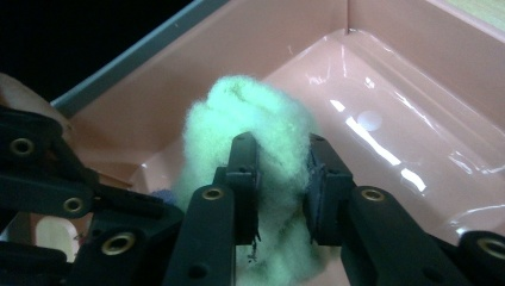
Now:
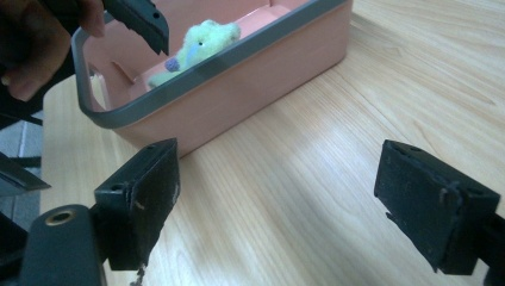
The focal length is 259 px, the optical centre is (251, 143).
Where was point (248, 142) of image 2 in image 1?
out of view
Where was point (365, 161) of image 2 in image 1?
out of view
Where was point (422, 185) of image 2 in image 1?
on the gripper
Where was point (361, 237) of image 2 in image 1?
out of view
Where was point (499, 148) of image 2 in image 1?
out of view
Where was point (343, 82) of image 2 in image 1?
out of view
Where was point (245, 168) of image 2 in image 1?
out of view
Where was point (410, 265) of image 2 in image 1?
out of view
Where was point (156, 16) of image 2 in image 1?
moved
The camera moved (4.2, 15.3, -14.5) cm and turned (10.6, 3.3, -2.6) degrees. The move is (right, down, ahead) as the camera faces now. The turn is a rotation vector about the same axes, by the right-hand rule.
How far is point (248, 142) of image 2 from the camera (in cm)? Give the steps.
Same point in image 1: out of view, so can't triangulate
Estimated depth ≈ 25.3 cm
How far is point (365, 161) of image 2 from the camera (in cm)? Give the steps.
Same point in image 1: out of view, so can't triangulate
Estimated depth ≈ 21.2 cm
